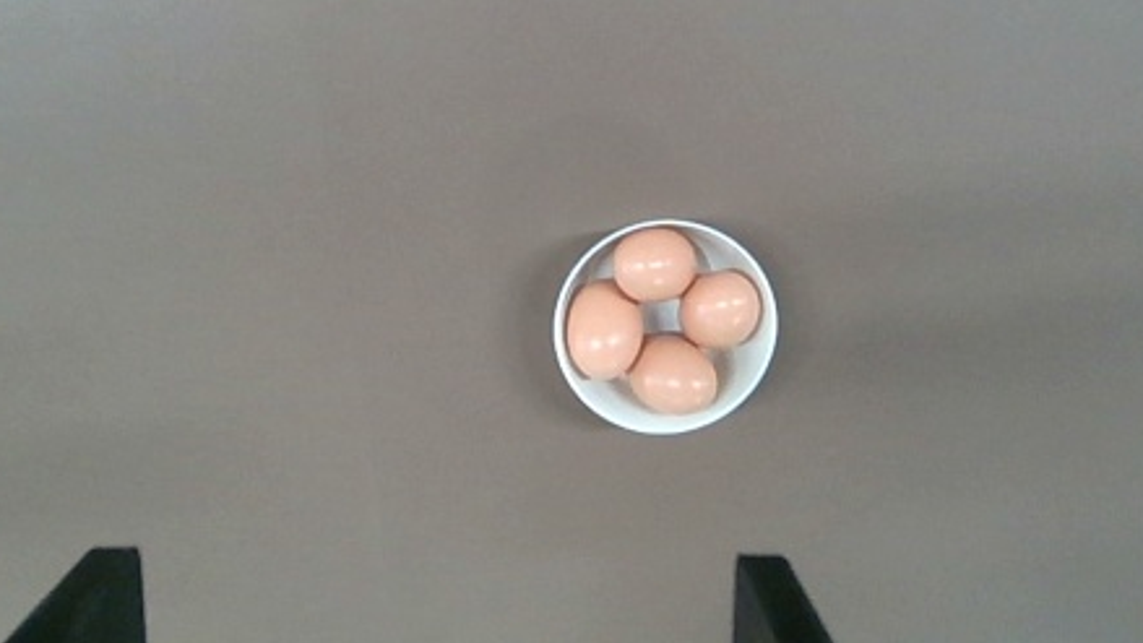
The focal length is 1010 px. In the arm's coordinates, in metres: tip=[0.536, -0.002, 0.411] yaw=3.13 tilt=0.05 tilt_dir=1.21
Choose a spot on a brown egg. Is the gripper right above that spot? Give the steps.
Brown egg: at (673, 381)
Where the gripper would land: (498, 198)
Error right in the image: about 0.091 m
Error up in the image: about -0.089 m
Image right, in the arm's axes = (cos(yaw), sin(yaw)) = (cos(3.13), sin(3.13)) = (-1.000, 0.012)
Image up, in the arm's axes = (-sin(yaw), cos(yaw)) = (-0.012, -1.000)
Move = error right * image right + error up * image up = 0.091 * (-1.000, 0.012) + (-0.089) * (-0.012, -1.000) = (-0.090, 0.090) m
Goal = tip + move = (0.536, -0.002) + (-0.090, 0.090) = (0.446, 0.088) m
Distance to move = sqrt((-0.090)^2 + 0.090^2) = 0.127 m
Lined up (within 0.02 m)? 0.127 >= 0.02, so no
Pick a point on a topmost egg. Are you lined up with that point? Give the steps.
Topmost egg: at (654, 259)
Where the gripper would land: (498, 198)
Error right in the image: about 0.082 m
Error up in the image: about -0.025 m
Image right, in the arm's axes = (cos(yaw), sin(yaw)) = (cos(3.13), sin(3.13)) = (-1.000, 0.012)
Image up, in the arm's axes = (-sin(yaw), cos(yaw)) = (-0.012, -1.000)
Move = error right * image right + error up * image up = 0.082 * (-1.000, 0.012) + (-0.025) * (-0.012, -1.000) = (-0.082, 0.026) m
Goal = tip + move = (0.536, -0.002) + (-0.082, 0.026) = (0.454, 0.024) m
Distance to move = sqrt((-0.082)^2 + 0.026^2) = 0.086 m
Lined up (within 0.02 m)? 0.086 >= 0.02, so no
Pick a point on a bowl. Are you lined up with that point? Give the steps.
Bowl: at (743, 363)
Where the gripper would land: (498, 198)
Error right in the image: about 0.132 m
Error up in the image: about -0.086 m
Image right, in the arm's axes = (cos(yaw), sin(yaw)) = (cos(3.13), sin(3.13)) = (-1.000, 0.012)
Image up, in the arm's axes = (-sin(yaw), cos(yaw)) = (-0.012, -1.000)
Move = error right * image right + error up * image up = 0.132 * (-1.000, 0.012) + (-0.086) * (-0.012, -1.000) = (-0.131, 0.088) m
Goal = tip + move = (0.536, -0.002) + (-0.131, 0.088) = (0.405, 0.086) m
Distance to move = sqrt((-0.131)^2 + 0.088^2) = 0.158 m
Lined up (within 0.02 m)? 0.158 >= 0.02, so no
